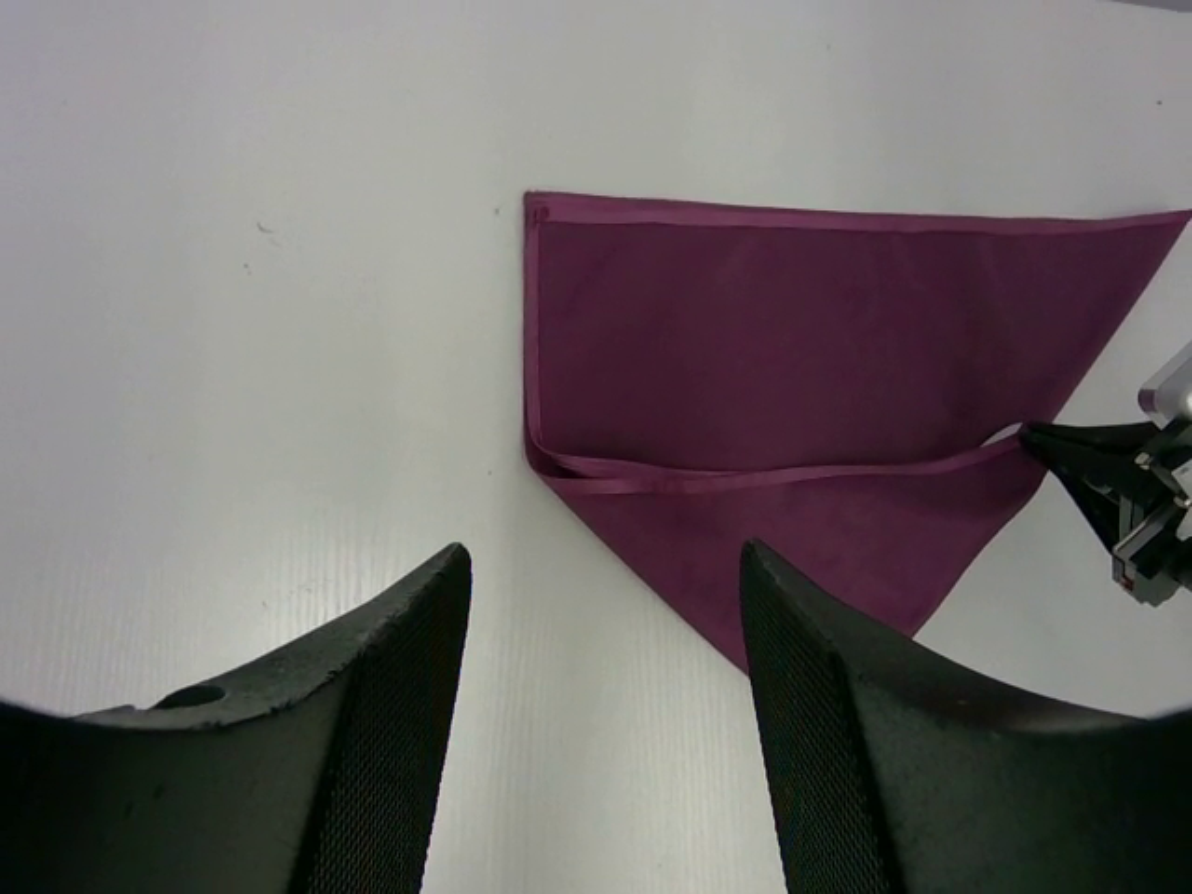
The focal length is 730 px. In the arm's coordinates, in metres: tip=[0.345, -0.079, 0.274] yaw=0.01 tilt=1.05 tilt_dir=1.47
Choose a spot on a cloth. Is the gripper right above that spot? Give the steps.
Cloth: at (796, 380)
Where the gripper would land: (515, 558)
Offset right in the image ≈ 0.169 m
Offset up in the image ≈ 0.107 m
Image right, in the arm's axes = (cos(yaw), sin(yaw)) = (cos(0.01), sin(0.01)) = (1.000, 0.010)
Image up, in the arm's axes = (-sin(yaw), cos(yaw)) = (-0.010, 1.000)
Move = offset right × image right + offset up × image up = 0.169 × (1.000, 0.010) + 0.107 × (-0.010, 1.000) = (0.168, 0.109) m
Goal = tip + move = (0.345, -0.079) + (0.168, 0.109) = (0.513, 0.030) m
Length of the move = √(0.168² + 0.109²) = 0.200 m
Lined up (within 0.02 m)? 0.200 ≥ 0.02, so no
